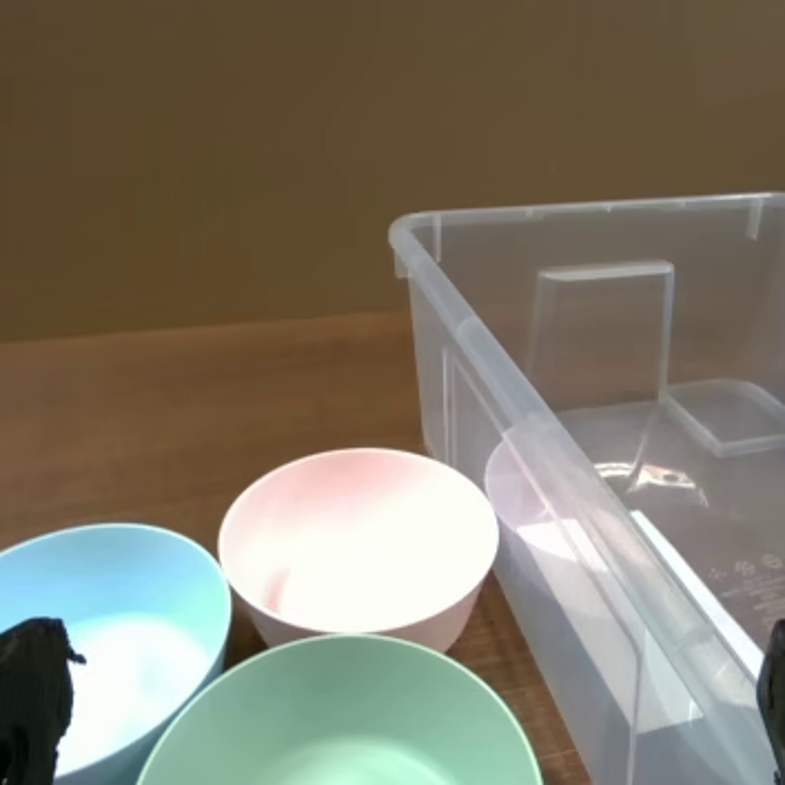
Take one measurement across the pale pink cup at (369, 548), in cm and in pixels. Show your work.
Real size ≈ 11.6 cm
Endpoints: (220, 542), (494, 553)
Size in the image = √((494 - 220)² + (553 - 542)²) = 274 px
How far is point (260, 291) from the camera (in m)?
0.59
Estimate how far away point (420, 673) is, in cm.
24.9
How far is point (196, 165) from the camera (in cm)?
53.5
